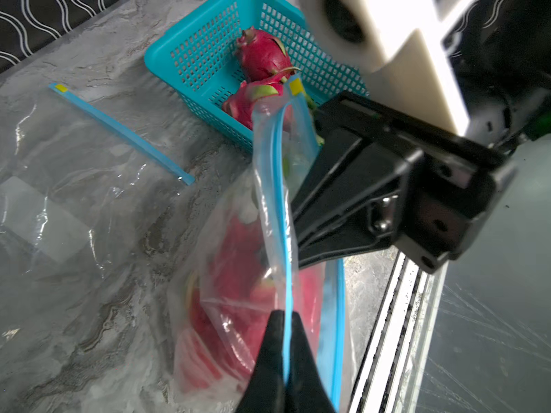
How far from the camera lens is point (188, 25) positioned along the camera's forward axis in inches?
13.70

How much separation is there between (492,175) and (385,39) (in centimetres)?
6.6

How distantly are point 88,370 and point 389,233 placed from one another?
0.38 meters

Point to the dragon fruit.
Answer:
(234, 286)

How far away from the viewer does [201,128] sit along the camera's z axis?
419mm

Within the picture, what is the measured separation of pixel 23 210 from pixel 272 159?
419 millimetres

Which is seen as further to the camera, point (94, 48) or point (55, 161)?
point (94, 48)

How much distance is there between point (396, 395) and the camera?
0.33 m

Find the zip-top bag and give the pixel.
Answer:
(228, 228)

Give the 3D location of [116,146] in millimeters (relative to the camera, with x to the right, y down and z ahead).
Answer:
(-256, -92, 387)

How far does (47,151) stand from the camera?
1.214ft

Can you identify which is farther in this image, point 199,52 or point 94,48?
point 94,48

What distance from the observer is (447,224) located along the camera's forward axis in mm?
106

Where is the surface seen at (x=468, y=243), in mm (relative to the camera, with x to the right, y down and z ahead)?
(94, 17, 107)

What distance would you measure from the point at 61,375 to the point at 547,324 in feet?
2.43

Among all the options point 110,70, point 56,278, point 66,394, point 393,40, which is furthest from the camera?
point 110,70

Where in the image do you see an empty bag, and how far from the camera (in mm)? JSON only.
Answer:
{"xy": [52, 200], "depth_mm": 351}

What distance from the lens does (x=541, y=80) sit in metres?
0.10

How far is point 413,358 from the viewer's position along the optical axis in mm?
349

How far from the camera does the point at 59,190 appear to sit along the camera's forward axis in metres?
0.36
